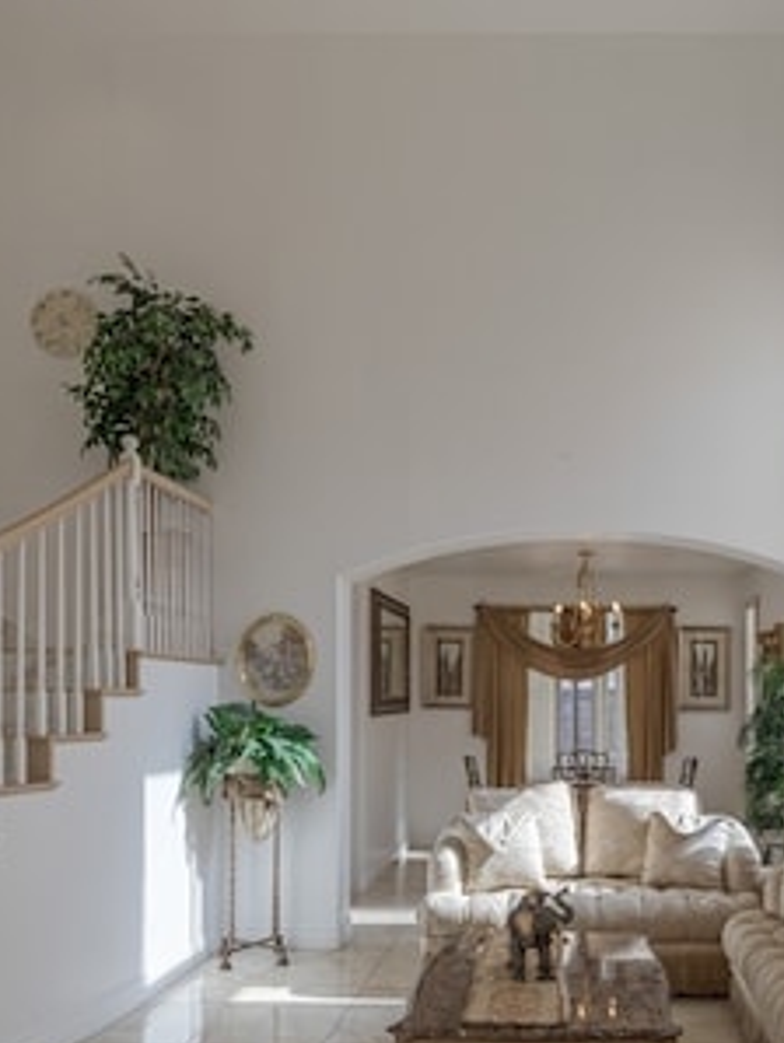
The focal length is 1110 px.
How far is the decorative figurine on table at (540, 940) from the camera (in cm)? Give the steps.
Endpoints: (540, 890), (540, 980)
Physical size ≈ 32.2 cm
Apparent size = 980 − 890 = 90 px
Depth = focal length × physical size / apparent size = 1110 × 32.2 / 90 = 397.1 cm
